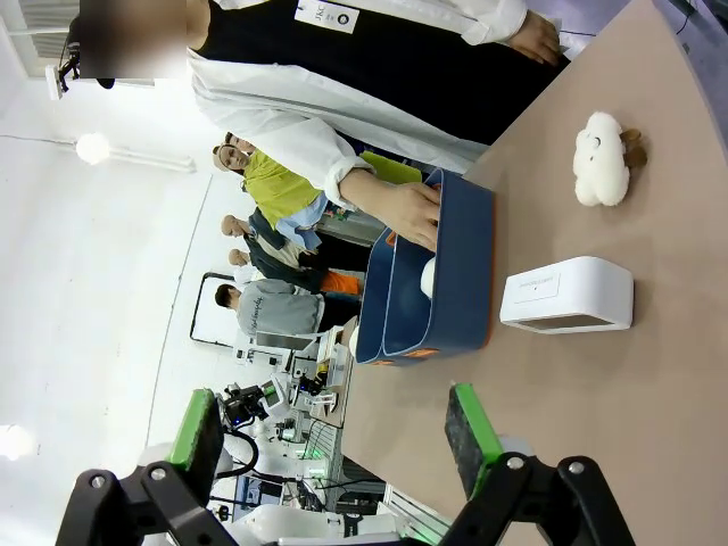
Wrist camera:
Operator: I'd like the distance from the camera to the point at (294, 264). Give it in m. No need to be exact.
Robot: I'd estimate 3.1 m.
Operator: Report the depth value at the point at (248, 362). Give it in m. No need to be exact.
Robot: About 5.0 m.
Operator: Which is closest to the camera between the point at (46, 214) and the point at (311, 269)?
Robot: The point at (311, 269), by the look of it.
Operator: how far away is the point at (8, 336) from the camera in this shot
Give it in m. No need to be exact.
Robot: I'd say 3.7 m.
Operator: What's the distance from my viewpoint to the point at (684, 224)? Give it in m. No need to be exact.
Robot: Approximately 0.3 m.
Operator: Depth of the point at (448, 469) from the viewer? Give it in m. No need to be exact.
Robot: 0.6 m or so.
